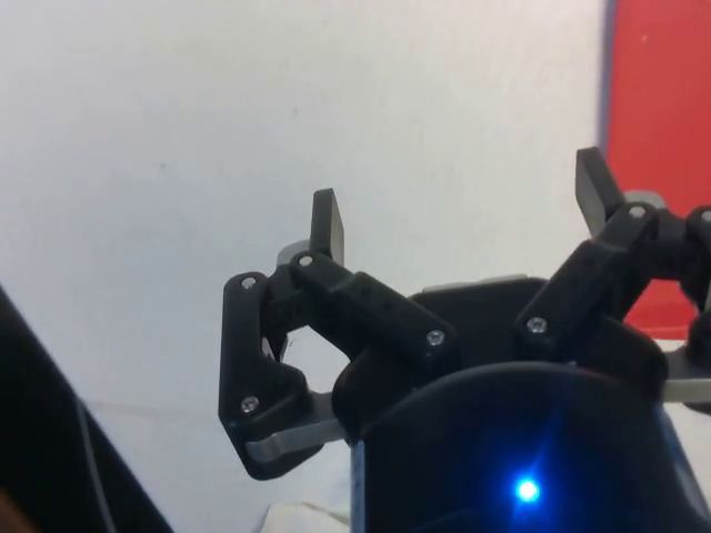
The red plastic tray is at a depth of 21.2 inches.
